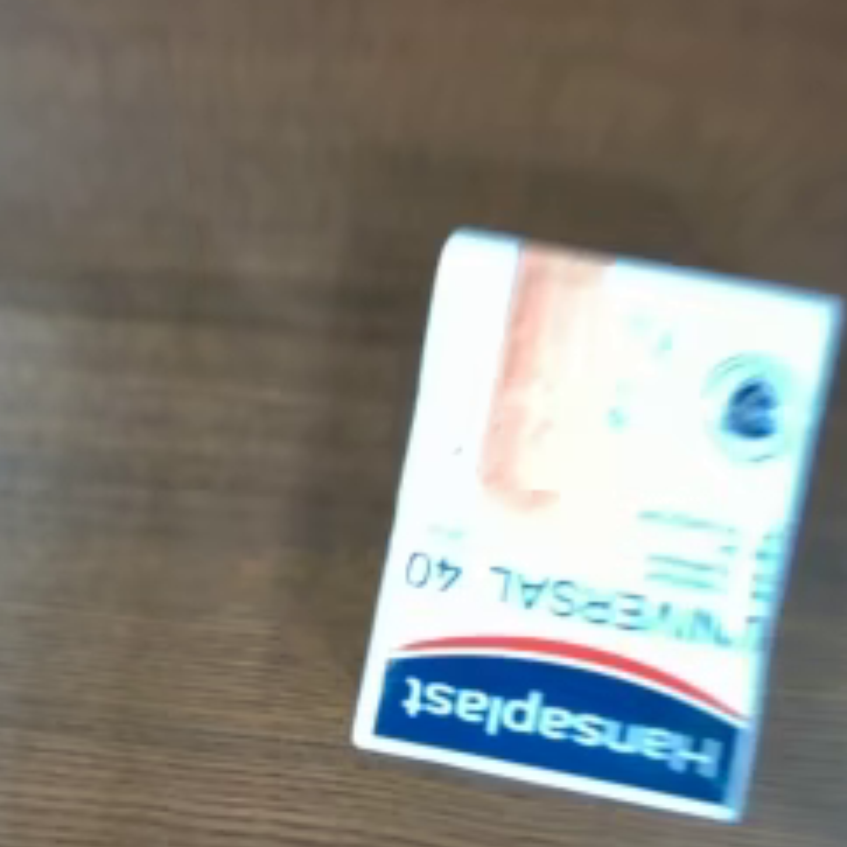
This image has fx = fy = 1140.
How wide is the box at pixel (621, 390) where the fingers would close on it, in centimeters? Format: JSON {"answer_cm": 7.7}
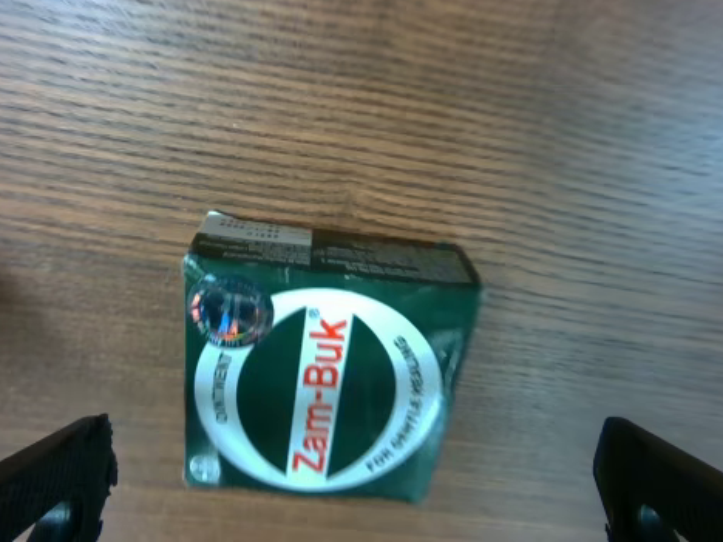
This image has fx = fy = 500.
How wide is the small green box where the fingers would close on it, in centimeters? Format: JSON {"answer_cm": 5.9}
